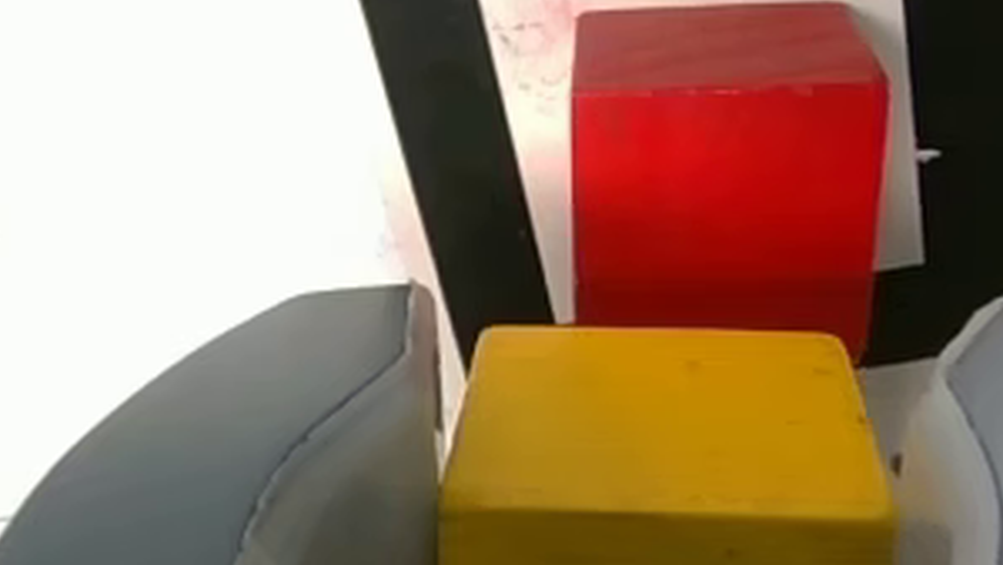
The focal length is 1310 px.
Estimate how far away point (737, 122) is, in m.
0.166
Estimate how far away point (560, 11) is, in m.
0.200
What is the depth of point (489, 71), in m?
0.207
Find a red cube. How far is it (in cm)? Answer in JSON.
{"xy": [723, 118], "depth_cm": 16.6}
